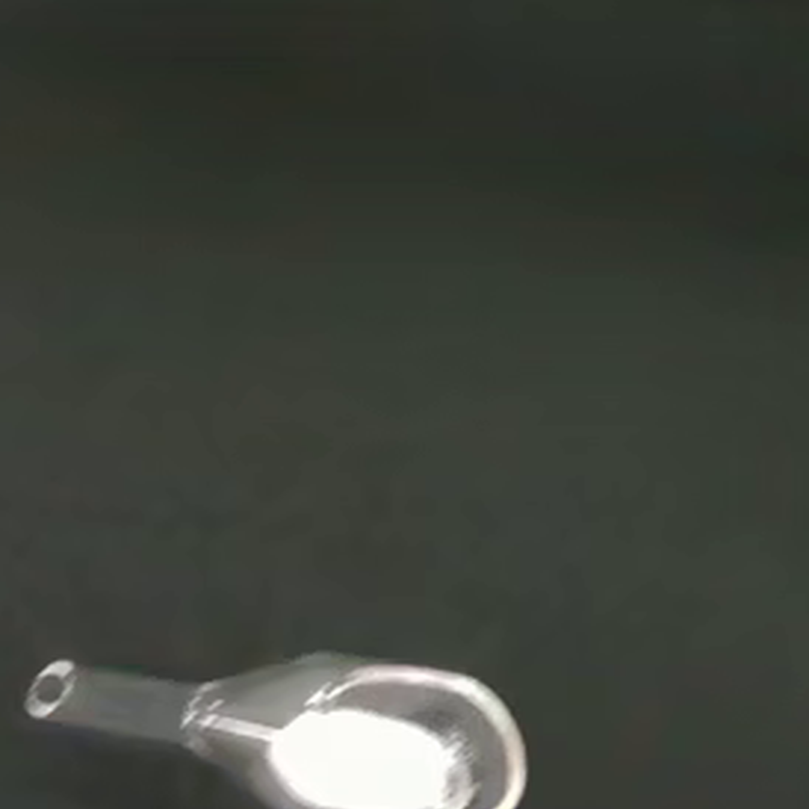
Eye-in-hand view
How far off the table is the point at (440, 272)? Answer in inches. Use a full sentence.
Measured up from the table, the point at (440, 272) is at 0.0 in.
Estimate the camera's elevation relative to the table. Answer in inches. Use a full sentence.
The lens's height over the table is 15.2 in.
